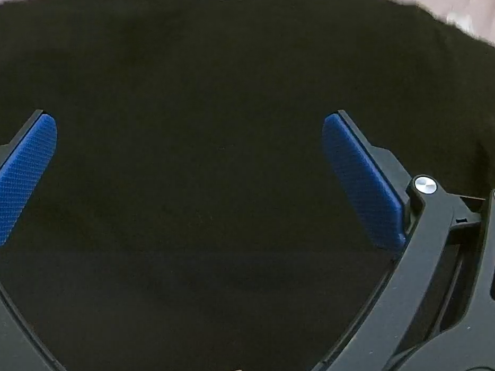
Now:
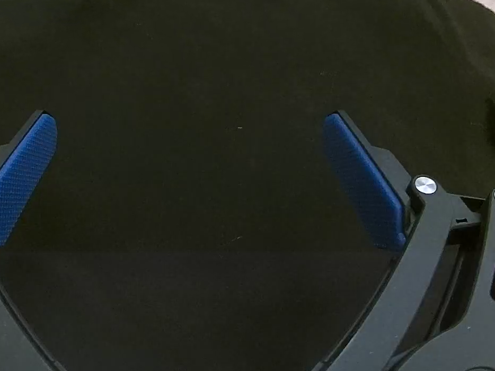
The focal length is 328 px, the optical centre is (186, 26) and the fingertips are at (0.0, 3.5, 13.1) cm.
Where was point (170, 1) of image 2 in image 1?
[195, 27]
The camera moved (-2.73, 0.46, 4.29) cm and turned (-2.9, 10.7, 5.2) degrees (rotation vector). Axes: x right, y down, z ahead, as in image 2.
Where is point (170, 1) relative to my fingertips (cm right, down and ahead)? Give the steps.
Match in image 1: (195, 27)
Lens distortion: small
Corrected for the turn = (195, 27) rotated by (2.9, -10.7, -5.2) degrees = (133, 12)
Disparity in x = 133 − 170 = -37 px
Pixels from centre = 133 − 186 = -53 px
Depth = (focal length × move right − pixels from centre × move ahead) ÷ disparity = (328 × (-2.73) − (-53) × 4.29) ÷ (-37) = (-895.44 − (-227.37)) ÷ (-37) = -668.07 ÷ (-37) = 18.1 cm
Right of the camera = (x − centre x) × depth ÷ focal length = (170 − 186) × 18.1 ÷ 328 = -0.9 cm
Down from the camera = (y − centre y) × depth ÷ focal length = (1 − 26) × 18.1 ÷ 328 = -1.4 cm
Offset = (right, down, depth) − fingertips = (-0.9, -1.4, 18.1) − (0.0, 3.5, 13.1) = (-0.9, -4.9, 5.0) cm
Is that point where the fingertips would close? no
